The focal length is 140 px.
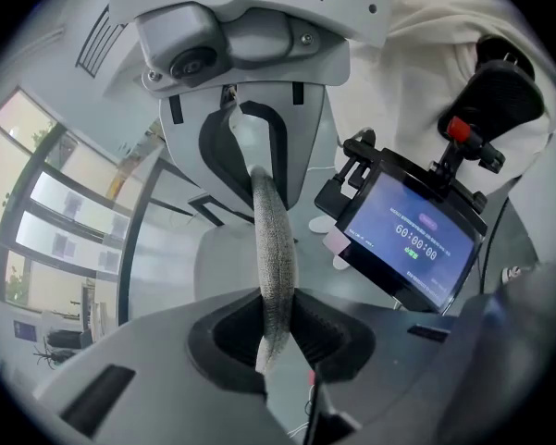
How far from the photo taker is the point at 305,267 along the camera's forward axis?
0.808 meters

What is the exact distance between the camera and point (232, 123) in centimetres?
189.6

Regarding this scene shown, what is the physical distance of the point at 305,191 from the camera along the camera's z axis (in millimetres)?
987

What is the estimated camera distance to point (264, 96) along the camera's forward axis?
0.466ft

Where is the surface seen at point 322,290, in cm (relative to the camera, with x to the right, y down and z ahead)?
(25.3, 39.0, 73.1)

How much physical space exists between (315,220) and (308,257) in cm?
23.2

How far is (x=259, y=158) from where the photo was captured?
1311 millimetres

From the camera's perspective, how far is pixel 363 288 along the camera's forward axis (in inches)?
26.17

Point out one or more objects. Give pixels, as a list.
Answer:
- small screen (409, 244)

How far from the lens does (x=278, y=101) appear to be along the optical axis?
144mm

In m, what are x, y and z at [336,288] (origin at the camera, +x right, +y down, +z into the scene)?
(0.328, 0.371, 0.713)

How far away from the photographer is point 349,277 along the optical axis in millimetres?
710
